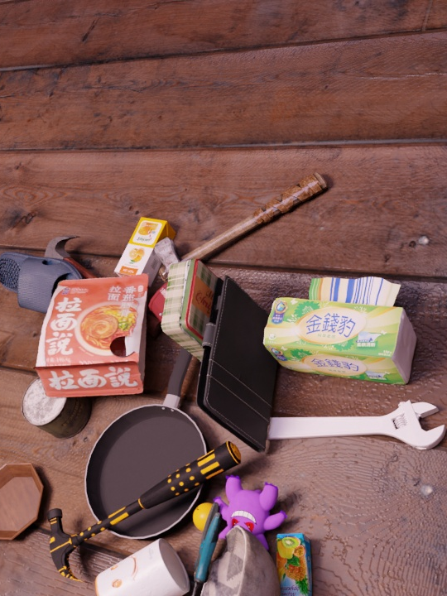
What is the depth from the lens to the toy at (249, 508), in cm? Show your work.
Edge pixels: (213, 499), (286, 516)
Physical span parallel to the image plane ≈ 10.2 cm
Span in the image = √((286 − 213)² + (516 − 499)²) = 75 px
Focal length ≈ 760 px
Distance = focal length × physical span / span in the image = 760 × 10.2 / 75 = 103.4 cm
